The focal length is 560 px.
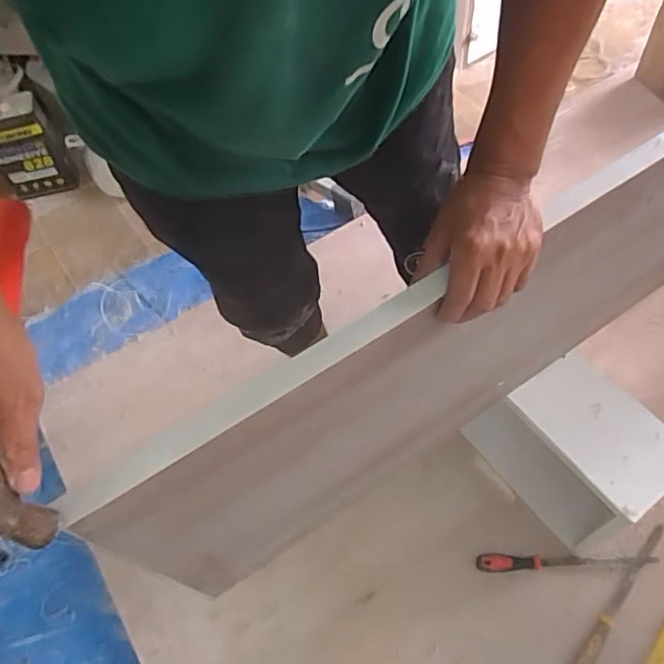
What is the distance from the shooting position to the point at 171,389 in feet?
3.836

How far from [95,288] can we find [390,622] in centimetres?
98.0

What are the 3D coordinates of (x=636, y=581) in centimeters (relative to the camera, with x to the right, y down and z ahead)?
(50.9, 41.7, 89.1)

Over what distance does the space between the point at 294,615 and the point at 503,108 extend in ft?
2.813

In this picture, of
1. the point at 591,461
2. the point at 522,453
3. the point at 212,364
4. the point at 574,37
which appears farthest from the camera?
the point at 212,364

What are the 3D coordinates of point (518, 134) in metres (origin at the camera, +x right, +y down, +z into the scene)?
(0.144, -0.151, 0.432)

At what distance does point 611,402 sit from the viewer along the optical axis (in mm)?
800

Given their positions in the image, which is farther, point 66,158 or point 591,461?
point 66,158

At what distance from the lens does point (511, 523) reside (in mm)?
972

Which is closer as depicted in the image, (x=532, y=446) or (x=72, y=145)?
(x=532, y=446)

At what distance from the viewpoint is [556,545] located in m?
0.944

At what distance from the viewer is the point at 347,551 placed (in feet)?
3.232

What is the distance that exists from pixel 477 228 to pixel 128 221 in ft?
4.068

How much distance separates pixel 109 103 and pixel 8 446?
0.296 m

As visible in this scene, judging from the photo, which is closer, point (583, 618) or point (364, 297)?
point (583, 618)

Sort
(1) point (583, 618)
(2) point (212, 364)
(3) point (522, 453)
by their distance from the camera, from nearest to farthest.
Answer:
(1) point (583, 618) → (3) point (522, 453) → (2) point (212, 364)

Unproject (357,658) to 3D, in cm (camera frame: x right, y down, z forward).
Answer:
(4.2, 54.3, 90.2)

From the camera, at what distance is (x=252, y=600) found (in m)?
0.960

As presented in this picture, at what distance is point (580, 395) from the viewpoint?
81.3cm

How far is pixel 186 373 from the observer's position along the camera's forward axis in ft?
3.899

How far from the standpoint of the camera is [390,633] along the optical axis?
2.991 ft

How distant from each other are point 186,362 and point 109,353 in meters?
0.184

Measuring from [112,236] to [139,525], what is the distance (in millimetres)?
1160
